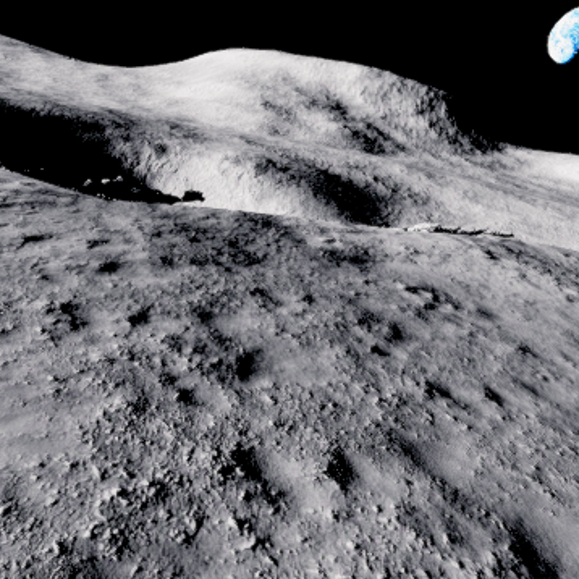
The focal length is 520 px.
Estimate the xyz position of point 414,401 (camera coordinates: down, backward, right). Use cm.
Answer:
(167, -756, 181)

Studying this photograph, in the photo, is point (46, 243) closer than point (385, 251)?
Yes

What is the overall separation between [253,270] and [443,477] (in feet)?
23.8

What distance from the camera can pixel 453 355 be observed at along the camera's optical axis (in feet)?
32.5

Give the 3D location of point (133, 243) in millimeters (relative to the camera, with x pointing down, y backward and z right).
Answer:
(-1024, -11891, -3627)

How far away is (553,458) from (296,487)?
400cm

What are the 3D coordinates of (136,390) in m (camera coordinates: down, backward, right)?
(1.22, -5.98, -1.82)

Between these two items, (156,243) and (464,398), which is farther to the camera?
(156,243)

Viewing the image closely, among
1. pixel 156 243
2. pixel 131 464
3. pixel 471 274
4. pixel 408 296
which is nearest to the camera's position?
pixel 131 464

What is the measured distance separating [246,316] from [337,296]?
10.3 ft

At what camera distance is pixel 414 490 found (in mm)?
5434

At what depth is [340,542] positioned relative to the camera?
4.39 m

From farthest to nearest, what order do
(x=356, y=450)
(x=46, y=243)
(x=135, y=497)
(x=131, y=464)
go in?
(x=46, y=243) → (x=356, y=450) → (x=131, y=464) → (x=135, y=497)

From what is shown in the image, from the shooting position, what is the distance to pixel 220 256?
41.5 ft

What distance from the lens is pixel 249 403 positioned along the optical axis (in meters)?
6.32

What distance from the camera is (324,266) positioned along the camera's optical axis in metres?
14.2

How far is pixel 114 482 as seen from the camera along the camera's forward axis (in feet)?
14.4

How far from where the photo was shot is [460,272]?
18.1m

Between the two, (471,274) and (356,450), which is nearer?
(356,450)

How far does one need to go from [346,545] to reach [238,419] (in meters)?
2.01

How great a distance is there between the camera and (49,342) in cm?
657

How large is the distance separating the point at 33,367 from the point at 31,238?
17.9 ft

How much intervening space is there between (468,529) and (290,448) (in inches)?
76.2
